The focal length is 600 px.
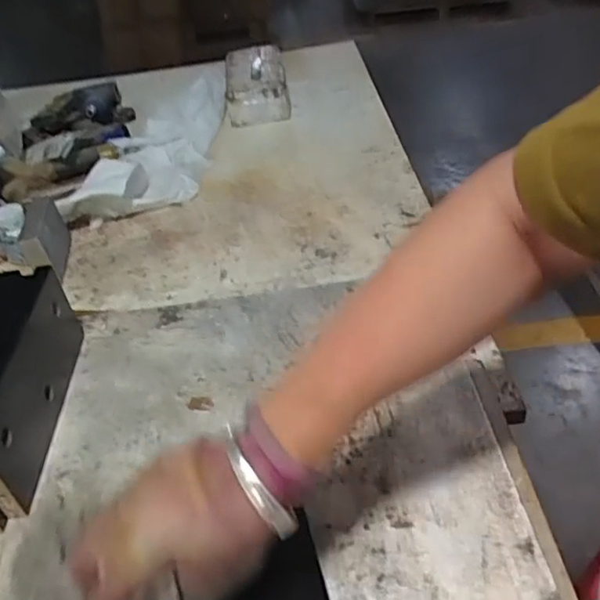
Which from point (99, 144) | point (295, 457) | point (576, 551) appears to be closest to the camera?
point (295, 457)

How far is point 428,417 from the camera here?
1.640 feet

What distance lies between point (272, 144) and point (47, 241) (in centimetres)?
39.9

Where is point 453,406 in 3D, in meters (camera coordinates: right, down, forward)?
(0.129, 0.089, 0.505)

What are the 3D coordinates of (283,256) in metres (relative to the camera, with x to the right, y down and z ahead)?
(-0.020, -0.053, 0.731)

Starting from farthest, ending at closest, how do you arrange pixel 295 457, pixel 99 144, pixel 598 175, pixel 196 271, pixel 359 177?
pixel 99 144 → pixel 359 177 → pixel 196 271 → pixel 295 457 → pixel 598 175

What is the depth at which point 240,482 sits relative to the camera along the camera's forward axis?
0.33 meters

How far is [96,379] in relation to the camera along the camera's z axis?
22.94 inches

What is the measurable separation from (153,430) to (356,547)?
0.20 metres

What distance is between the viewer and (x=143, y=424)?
0.53 meters

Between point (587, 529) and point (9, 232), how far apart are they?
146.8cm

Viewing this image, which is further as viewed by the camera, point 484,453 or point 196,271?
point 196,271

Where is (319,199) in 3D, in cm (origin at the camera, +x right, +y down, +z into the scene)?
(2.7, -13.7, 82.2)

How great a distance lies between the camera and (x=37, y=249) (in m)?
0.71

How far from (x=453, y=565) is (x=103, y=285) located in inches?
20.20

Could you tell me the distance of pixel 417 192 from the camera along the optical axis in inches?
31.33

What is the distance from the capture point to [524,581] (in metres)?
0.39

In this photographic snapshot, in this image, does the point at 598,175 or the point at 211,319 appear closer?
the point at 598,175

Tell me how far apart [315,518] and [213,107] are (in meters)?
0.81

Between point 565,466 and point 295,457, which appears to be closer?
point 295,457

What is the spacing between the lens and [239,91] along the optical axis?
1.03 meters

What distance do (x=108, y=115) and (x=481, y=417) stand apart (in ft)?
3.05

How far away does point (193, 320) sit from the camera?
0.63m
